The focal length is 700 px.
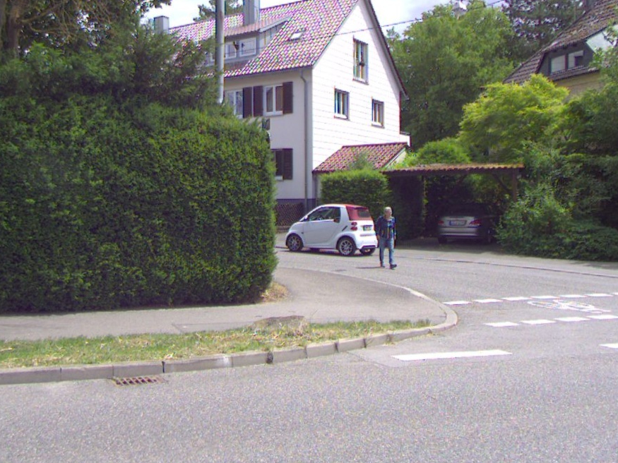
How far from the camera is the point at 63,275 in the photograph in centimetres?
1016

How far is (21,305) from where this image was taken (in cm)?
1018

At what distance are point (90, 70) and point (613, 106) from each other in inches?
709

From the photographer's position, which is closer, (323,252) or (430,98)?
(323,252)

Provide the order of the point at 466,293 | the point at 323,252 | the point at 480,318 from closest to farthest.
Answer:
1. the point at 480,318
2. the point at 466,293
3. the point at 323,252

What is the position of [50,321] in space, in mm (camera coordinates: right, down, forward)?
(-3599, 1219, 9306)

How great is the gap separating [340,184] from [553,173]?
883 centimetres

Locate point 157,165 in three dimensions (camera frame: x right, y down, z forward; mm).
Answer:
(-2432, -1016, 10925)

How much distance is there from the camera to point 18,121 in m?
9.95

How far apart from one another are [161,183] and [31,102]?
2.38 m

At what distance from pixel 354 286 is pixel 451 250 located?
955 centimetres

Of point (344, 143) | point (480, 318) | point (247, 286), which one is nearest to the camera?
point (480, 318)

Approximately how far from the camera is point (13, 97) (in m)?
10.2

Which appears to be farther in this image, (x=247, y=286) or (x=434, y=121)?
(x=434, y=121)

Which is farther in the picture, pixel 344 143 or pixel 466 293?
pixel 344 143

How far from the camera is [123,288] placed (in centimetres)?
1069

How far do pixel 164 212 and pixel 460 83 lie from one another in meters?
45.7

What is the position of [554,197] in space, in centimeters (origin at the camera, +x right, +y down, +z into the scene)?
(769, -108, 2392)

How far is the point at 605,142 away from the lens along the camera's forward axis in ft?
81.1

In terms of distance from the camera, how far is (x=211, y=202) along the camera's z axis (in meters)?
11.4

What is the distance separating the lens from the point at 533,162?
24.0 meters

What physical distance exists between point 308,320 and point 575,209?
16420 millimetres

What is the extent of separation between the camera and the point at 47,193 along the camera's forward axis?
10.1m
